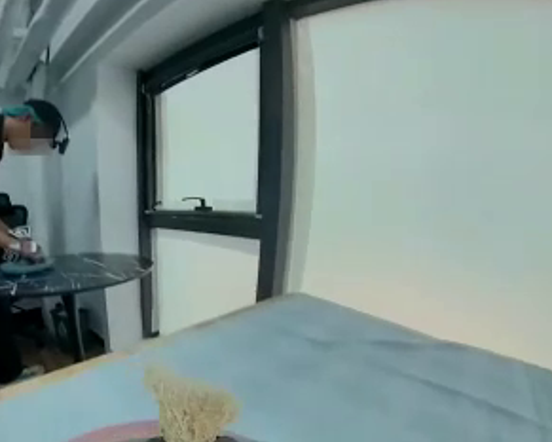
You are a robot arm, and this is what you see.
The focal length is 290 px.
From the camera, how far is the point at (x=403, y=154)? Answer in a sentence.

That's 3.1 ft.

Distance of the point at (x=103, y=145) from camera < 9.9 ft? Answer yes or no.

Yes

What's the camera's distance to the point at (x=86, y=99)? Tell me briefly.

Close to 4.7 ft.

Any idea how far the point at (x=27, y=427) is from the point at (x=103, y=145)? Tell me briefly.

Close to 5.1 ft.

Find the depth of the point at (x=27, y=427). Tell me briefly.

Depth: 0.6 ft.

how far is it the point at (x=203, y=355) to the point at (x=403, y=154)
Tell me briefly.

About 2.9 ft.

